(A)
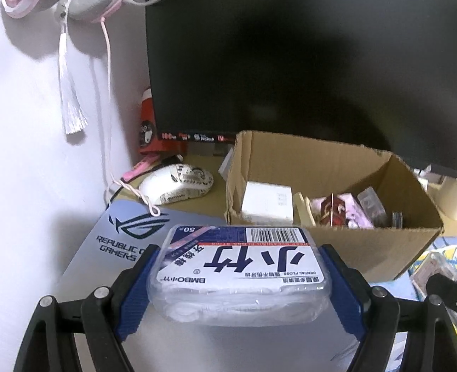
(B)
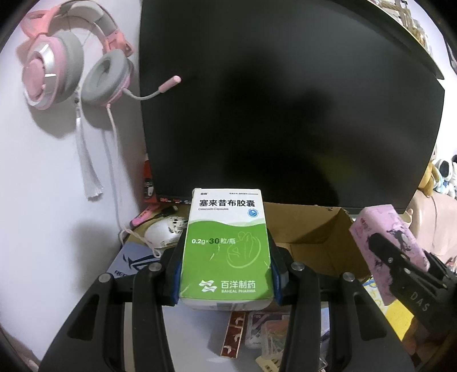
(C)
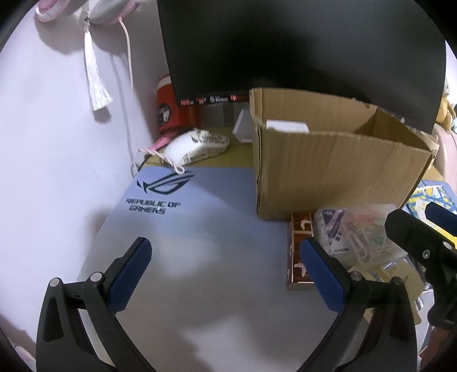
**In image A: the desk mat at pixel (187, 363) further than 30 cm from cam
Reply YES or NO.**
NO

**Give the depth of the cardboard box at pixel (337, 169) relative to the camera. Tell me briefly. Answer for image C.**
Somewhere near 12.3 cm.

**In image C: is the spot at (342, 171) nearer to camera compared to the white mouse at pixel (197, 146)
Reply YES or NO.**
YES

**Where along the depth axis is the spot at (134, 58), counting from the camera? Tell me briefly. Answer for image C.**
Approximately 26.0 cm.

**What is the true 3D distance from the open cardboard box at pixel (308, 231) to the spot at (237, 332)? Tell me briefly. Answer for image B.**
Estimated: 22.7 cm.

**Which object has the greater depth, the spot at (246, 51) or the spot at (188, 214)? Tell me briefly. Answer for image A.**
The spot at (188, 214) is more distant.

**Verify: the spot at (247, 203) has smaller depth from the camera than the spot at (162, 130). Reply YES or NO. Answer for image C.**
YES

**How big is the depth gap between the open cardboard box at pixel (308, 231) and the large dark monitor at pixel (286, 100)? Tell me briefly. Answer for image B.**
My estimate is 12.0 cm.

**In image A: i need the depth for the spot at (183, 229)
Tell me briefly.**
About 11.7 cm from the camera.

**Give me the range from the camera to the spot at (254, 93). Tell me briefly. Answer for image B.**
19.2 cm, roughly.

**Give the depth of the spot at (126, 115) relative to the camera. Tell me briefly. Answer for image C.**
I'd say 28.2 cm.

